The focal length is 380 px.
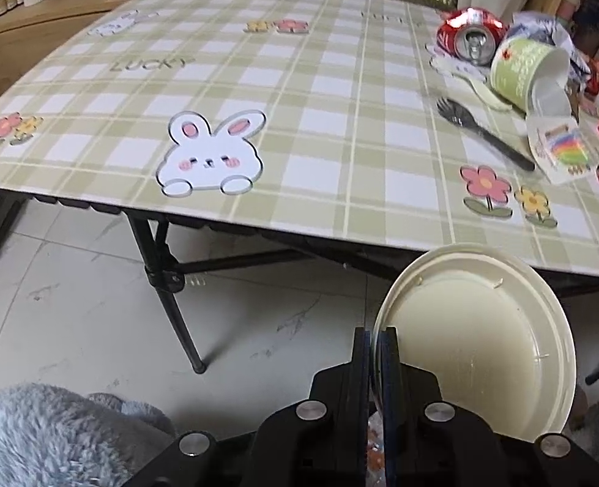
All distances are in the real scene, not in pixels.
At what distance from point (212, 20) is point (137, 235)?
11.22 inches

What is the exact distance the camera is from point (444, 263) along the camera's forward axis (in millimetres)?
144

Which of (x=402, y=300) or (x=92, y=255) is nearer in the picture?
(x=402, y=300)

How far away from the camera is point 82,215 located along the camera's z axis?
2.819ft

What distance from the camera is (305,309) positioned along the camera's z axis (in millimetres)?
737

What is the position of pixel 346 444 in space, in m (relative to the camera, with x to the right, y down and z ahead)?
(0.008, 0.043, 0.072)

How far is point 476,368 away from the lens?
0.442 feet

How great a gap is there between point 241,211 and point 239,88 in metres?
0.15

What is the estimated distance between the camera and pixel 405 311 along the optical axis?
0.464 ft

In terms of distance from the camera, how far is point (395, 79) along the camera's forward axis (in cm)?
34.0

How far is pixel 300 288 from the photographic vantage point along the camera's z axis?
0.77 metres

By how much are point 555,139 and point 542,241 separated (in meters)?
0.13

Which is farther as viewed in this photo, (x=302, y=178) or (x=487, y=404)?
(x=302, y=178)

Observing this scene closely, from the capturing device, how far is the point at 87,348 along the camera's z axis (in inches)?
25.65

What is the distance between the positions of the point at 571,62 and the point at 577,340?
66.9cm

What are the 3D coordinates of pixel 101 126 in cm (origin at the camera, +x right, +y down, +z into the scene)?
(-16.6, -9.2, 26.7)

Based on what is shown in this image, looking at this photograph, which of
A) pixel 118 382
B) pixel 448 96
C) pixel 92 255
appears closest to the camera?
pixel 448 96

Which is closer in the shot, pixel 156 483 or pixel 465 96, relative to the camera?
pixel 156 483

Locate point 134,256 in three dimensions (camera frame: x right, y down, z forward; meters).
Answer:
(-0.374, 0.029, 0.792)

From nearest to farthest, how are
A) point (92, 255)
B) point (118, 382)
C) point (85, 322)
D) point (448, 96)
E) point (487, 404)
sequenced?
point (487, 404) → point (448, 96) → point (118, 382) → point (85, 322) → point (92, 255)

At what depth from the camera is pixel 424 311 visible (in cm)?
14.2

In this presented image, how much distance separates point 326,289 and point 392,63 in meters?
0.50

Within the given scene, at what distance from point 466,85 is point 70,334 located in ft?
2.66
